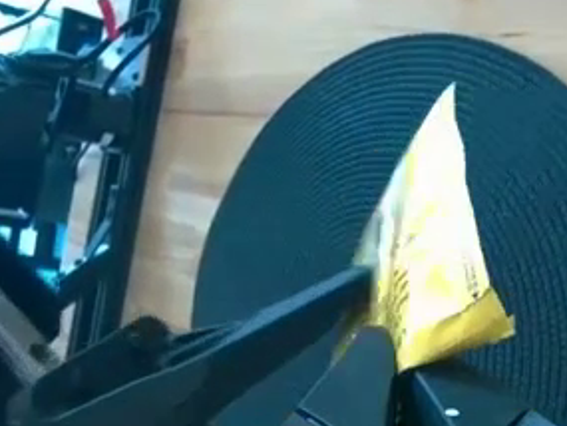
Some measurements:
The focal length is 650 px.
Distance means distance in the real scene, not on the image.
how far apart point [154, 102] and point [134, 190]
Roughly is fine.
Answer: 0.09 m or so.
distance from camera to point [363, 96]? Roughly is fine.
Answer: About 0.42 m from the camera.
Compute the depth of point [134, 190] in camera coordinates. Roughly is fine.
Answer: Point [134, 190] sits about 0.65 m away.
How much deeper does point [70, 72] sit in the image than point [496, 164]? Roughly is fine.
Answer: Around 0.28 m deeper.
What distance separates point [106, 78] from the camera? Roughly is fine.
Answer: Roughly 0.64 m.
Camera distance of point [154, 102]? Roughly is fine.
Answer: 0.65 m.
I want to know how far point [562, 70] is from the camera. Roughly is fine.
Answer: Approximately 0.31 m.
